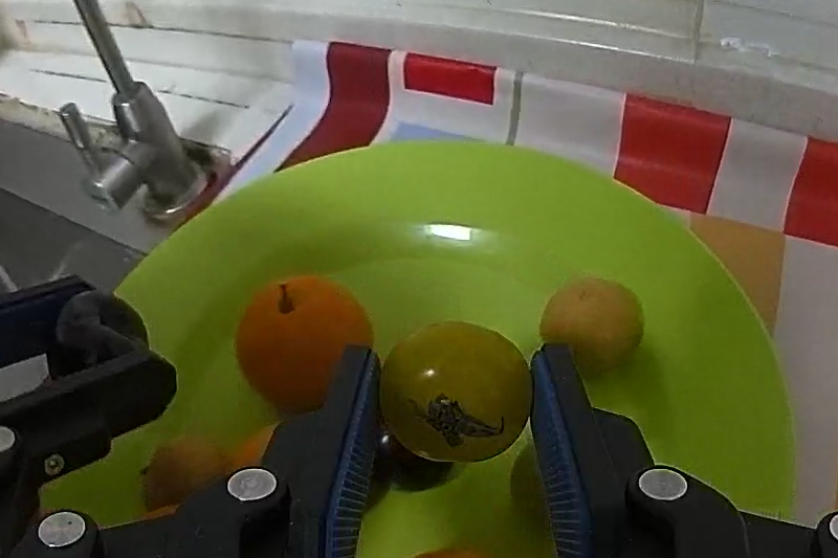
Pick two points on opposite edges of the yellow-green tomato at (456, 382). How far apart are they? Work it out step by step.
True size ~ 2.7 cm
Endpoints: (456, 321), (456, 464)
Size in pixels = 464 - 321 = 143 px
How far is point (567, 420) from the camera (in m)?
0.10
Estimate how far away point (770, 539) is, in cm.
6.8
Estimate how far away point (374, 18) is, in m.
0.28
